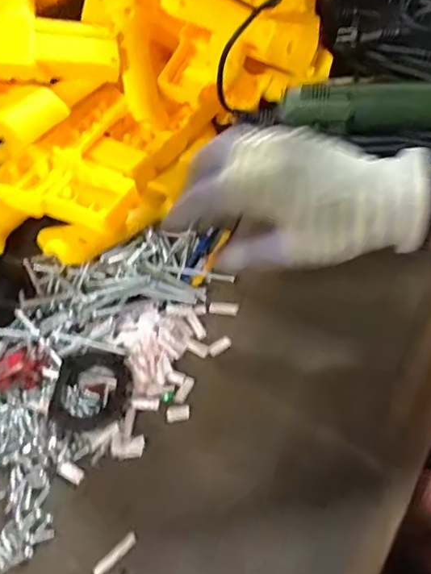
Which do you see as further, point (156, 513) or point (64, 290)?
point (64, 290)

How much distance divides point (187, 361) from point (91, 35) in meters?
0.294

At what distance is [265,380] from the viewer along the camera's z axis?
37.0 centimetres

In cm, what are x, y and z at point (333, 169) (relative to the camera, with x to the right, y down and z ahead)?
(7.2, -7.1, 29.9)

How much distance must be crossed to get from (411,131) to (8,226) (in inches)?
14.09

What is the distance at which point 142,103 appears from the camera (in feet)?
1.516

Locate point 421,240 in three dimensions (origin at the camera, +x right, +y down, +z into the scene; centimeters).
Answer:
(12.6, -2.8, 30.2)

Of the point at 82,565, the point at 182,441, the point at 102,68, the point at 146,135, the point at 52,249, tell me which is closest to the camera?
the point at 82,565

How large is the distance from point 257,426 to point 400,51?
378 millimetres

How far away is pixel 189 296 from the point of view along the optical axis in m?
0.415

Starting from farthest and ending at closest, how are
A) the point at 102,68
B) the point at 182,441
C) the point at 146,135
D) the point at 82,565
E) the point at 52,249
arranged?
the point at 146,135 > the point at 102,68 > the point at 52,249 > the point at 182,441 > the point at 82,565

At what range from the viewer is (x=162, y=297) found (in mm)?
417

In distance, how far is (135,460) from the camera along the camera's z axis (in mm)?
353

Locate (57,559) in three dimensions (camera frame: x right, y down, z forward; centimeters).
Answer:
(-9.4, 16.2, 32.7)

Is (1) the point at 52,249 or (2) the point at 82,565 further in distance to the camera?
(1) the point at 52,249

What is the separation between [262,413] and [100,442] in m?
0.112

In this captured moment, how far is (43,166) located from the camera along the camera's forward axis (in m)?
0.449

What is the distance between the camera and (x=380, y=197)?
0.964ft

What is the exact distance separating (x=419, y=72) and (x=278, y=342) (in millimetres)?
310

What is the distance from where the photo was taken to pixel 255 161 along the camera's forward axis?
30.0cm

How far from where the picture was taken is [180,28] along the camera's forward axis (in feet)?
1.599

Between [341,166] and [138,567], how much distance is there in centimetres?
26.6

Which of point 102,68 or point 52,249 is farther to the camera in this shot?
point 102,68
